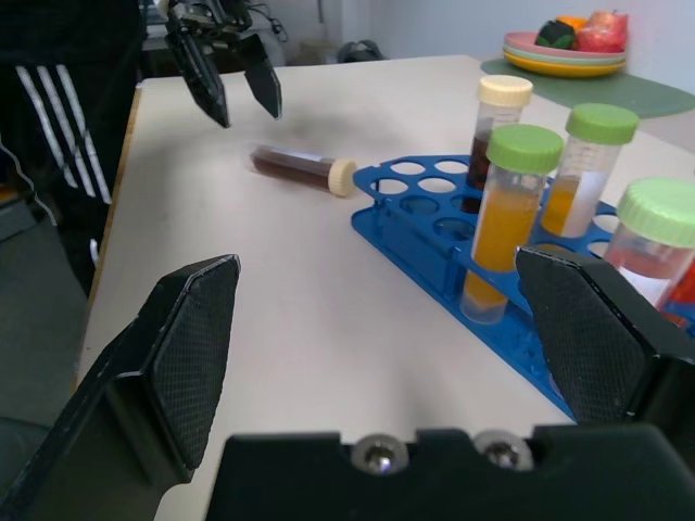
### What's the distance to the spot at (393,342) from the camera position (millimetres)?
253 mm

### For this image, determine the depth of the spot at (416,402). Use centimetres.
22.2 cm

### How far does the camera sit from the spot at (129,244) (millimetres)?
333 mm

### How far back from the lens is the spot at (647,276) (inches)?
6.7 in

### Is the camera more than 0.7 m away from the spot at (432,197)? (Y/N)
N

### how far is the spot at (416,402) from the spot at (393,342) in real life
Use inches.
1.6 in

